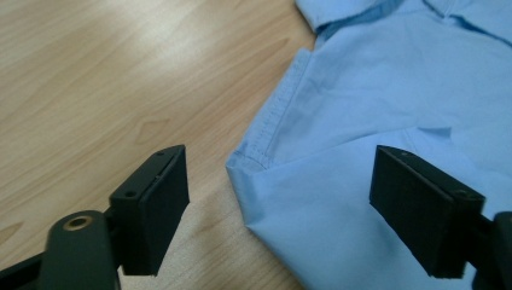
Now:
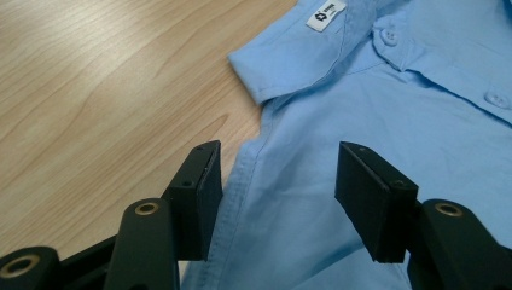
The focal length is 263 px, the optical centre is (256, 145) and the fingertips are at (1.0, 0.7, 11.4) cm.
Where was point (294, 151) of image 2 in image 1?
[340, 60]
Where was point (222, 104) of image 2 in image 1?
[285, 31]
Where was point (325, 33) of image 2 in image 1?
out of view
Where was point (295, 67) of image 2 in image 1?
[349, 5]
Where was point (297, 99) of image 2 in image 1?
[347, 26]
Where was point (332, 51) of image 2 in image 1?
out of view
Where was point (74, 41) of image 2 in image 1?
out of view
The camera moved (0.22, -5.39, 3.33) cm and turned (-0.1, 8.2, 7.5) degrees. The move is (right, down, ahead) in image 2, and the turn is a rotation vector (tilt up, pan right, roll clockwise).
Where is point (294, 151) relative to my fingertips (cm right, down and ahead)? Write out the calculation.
In image 1: (340, 60)
Lens distortion: small
Without the rotation = (340, 60) rotated by (0.1, -8.2, -7.5) degrees = (289, 55)
Shift in y = 55 - 151 = -96 px
Pixels from centre = 55 - 145 = -90 px
Depth = (focal length * move down - pixels from centre * move ahead) / shift = (263 * (-5.39) - (-90) * 3.33) / (-96) = (-1417.57 - (-299.7)) / (-96) = -1117.87 / (-96) = 11.6 cm
Right of the camera = (x - centre x) * depth / focal length = (294 - 256) * 11.6 / 263 = 1.7 cm
Down from the camera = (y - centre y) * depth / focal length = (151 - 145) * 11.6 / 263 = 0.3 cm
Offset = (right, down, depth) - fingertips = (1.7, 0.3, 11.6) - (1.0, 0.7, 11.4) = (0.7, -0.4, 0.2) cm
Would closing now pinch that exact spot? yes
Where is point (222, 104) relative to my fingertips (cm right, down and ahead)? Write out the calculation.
In image 1: (285, 31)
Lens distortion: small
Without the rotation = (285, 31) rotated by (0.1, -8.2, -7.5) degrees = (232, 30)
Shift in y = 30 - 104 = -74 px
Pixels from centre = 30 - 145 = -115 px
Depth = (focal length * move down - pixels from centre * move ahead) / shift = (263 * (-5.39) - (-115) * 3.33) / (-74) = (-1417.57 - (-382.95)) / (-74) = -1034.62 / (-74) = 14.0 cm
Right of the camera = (x - centre x) * depth / focal length = (222 - 256) * 14.0 / 263 = -1.8 cm
Down from the camera = (y - centre y) * depth / focal length = (104 - 145) * 14.0 / 263 = -2.2 cm
Offset = (right, down, depth) - fingertips = (-1.8, -2.2, 14.0) - (1.0, 0.7, 11.4) = (-2.8, -2.9, 2.6) cm
Would closing now pinch that exact spot? no
